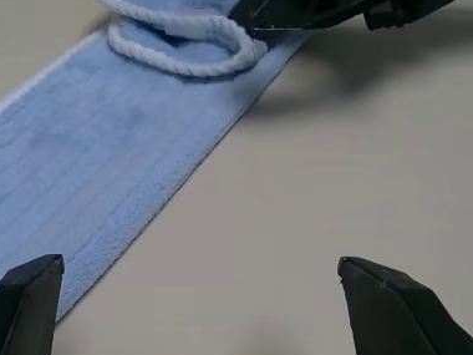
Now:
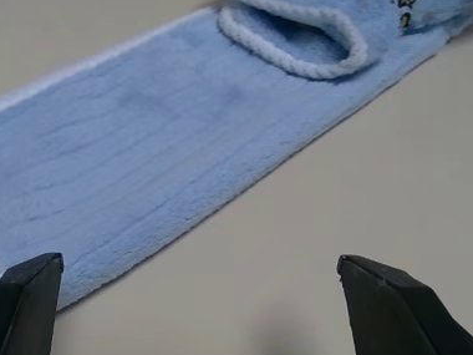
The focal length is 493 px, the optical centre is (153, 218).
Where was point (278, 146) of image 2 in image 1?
[185, 158]
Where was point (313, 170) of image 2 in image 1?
[221, 172]
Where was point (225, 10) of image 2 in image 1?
[113, 29]
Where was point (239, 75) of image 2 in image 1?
[138, 94]
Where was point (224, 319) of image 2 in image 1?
[166, 333]
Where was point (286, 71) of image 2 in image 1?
[184, 76]
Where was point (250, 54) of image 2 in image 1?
[145, 67]
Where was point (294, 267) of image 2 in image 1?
[219, 269]
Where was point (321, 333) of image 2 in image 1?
[253, 325]
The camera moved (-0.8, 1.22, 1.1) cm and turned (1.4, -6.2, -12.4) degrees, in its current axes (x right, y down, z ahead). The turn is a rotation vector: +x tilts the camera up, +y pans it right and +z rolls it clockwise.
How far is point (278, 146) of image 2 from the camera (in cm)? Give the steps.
In image 1: (185, 158)
Lens distortion: small
Corrected for the turn = (185, 158) rotated by (-1.4, 6.2, 12.4) degrees = (250, 183)
Disparity in y = 183 - 146 = 37 px
Pixels from centre = 183 - 218 = -35 px
Depth = (focal length × move down - pixels from centre × move ahead) / disparity = (493 × 1.22 - (-35) × 1.1) / 37 = (601.46 - (-38.5)) / 37 = 639.96 / 37 = 17.3 cm
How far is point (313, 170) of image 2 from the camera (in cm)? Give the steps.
In image 1: (221, 172)
Lens distortion: small
Corrected for the turn = (221, 172) rotated by (-1.4, 6.2, 12.4) degrees = (283, 205)
Disparity in y = 205 - 170 = 35 px
Pixels from centre = 205 - 218 = -13 px
Depth = (focal length × move down - pixels from centre × move ahead) / disparity = (493 × 1.22 - (-13) × 1.1) / 35 = (601.46 - (-14.3)) / 35 = 615.76 / 35 = 17.6 cm
